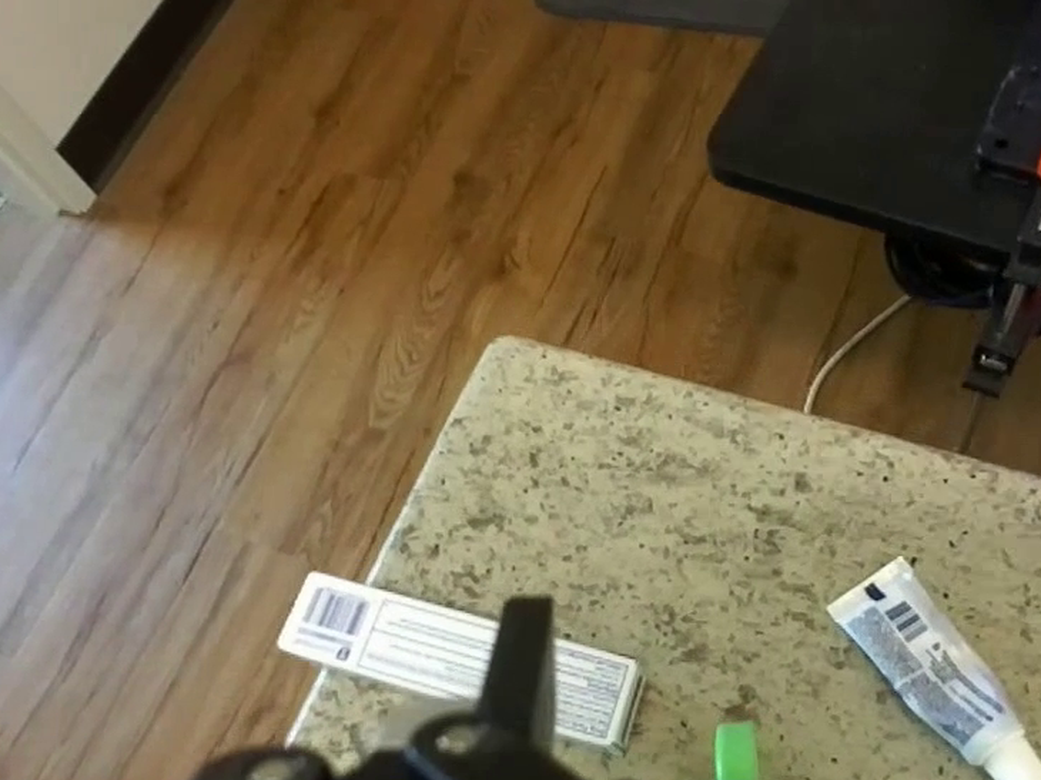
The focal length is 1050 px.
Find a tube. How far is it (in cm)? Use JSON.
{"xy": [936, 672], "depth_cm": 39.7}
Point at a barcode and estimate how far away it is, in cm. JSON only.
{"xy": [904, 618], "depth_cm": 40.8}
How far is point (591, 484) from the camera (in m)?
0.456
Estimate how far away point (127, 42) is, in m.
1.682
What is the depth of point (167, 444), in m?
1.500
